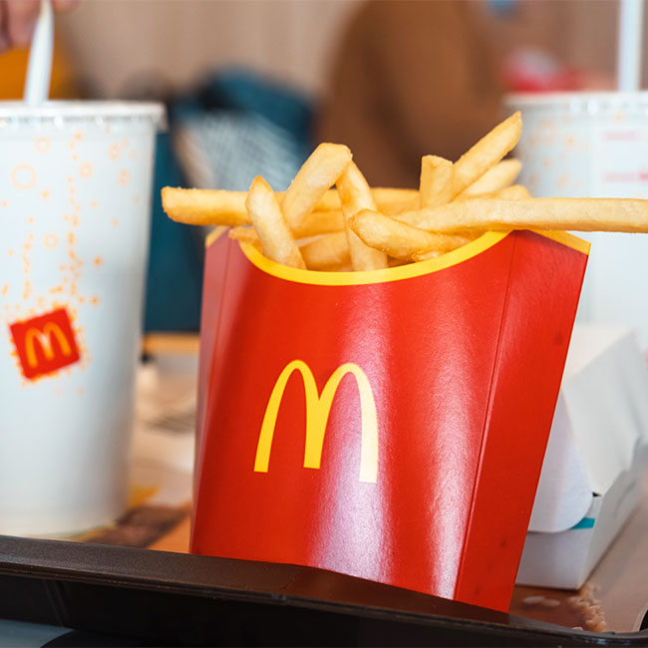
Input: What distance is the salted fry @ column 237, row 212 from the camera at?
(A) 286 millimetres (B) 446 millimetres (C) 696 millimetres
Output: B
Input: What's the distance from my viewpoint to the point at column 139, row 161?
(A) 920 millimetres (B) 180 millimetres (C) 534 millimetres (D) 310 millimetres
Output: C
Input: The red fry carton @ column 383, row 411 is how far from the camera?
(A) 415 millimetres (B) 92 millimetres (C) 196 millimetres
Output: A
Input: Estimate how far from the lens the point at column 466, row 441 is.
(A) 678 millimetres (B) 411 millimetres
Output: B
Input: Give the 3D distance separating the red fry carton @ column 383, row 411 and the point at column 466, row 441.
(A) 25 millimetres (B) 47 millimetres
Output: A
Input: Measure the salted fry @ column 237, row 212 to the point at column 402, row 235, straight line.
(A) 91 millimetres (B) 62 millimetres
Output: B
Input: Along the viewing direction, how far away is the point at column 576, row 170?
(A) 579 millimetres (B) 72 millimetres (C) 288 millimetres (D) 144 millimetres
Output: A
